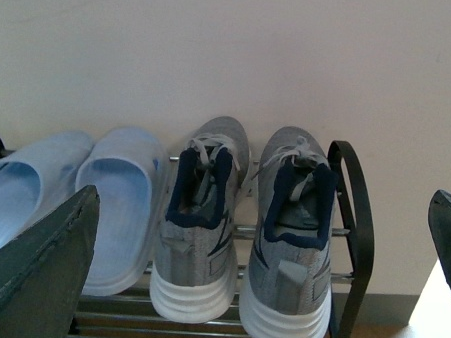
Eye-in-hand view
> Is the sneaker near <193, 281> still farther away than 7cm along the line the tool tip is pointing? Answer in JSON.
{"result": true}
> How much lateral travel brings the tool tip in line with the sneaker near <193, 281> (centimeters)? A rough figure will do. Answer in JSON. Use signs: + is left.
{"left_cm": 4}
